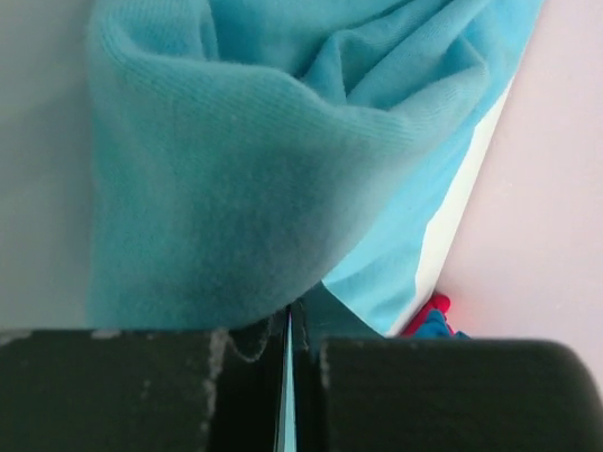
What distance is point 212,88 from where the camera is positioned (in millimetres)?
87

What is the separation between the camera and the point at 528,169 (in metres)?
0.413

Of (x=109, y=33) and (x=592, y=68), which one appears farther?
(x=592, y=68)

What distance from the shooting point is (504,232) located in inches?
18.70

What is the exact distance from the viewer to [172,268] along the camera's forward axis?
0.101m

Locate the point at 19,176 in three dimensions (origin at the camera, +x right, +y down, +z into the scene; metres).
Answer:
(-0.058, -0.010, 0.087)

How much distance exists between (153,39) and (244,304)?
62 mm

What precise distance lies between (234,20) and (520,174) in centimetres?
38.5

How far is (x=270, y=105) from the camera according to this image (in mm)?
92

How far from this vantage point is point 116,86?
8.6cm

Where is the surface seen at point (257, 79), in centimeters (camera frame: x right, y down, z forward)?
(-0.9, -3.1, 9.1)

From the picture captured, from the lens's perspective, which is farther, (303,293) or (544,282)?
(544,282)

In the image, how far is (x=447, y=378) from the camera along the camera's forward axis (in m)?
0.036

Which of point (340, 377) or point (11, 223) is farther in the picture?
point (11, 223)

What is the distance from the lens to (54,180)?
0.309ft

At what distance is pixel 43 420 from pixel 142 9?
0.267 ft

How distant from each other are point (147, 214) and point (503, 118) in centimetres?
38.3

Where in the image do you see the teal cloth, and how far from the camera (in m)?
(258, 242), 0.104 m
